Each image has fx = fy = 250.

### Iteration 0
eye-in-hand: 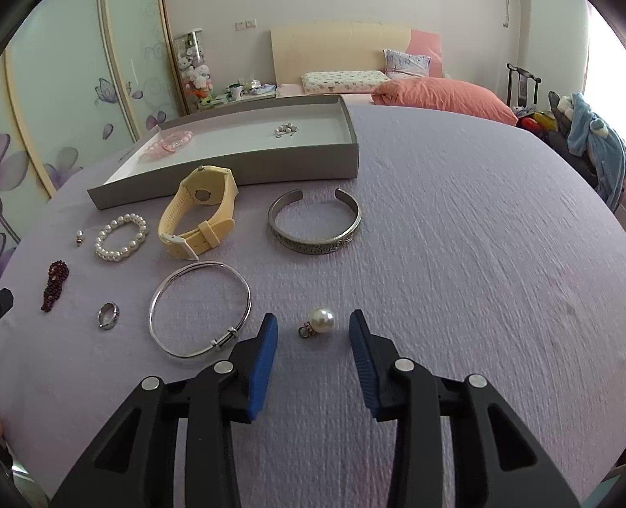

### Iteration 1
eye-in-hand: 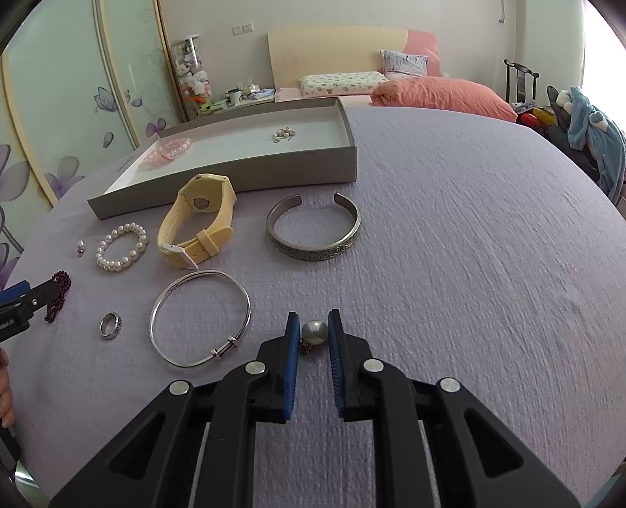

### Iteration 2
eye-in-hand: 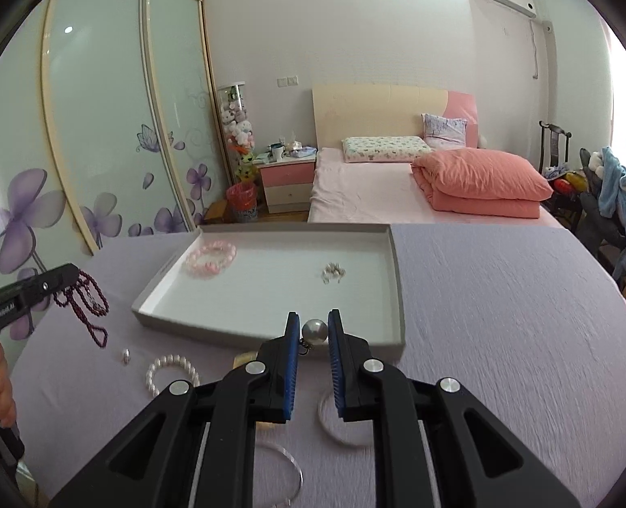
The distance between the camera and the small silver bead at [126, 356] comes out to 8.9 inches.
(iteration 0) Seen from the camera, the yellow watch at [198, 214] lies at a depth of 7.9 inches.
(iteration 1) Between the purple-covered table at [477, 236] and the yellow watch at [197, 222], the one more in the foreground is the purple-covered table.
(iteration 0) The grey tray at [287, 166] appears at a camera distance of 8.0 inches.
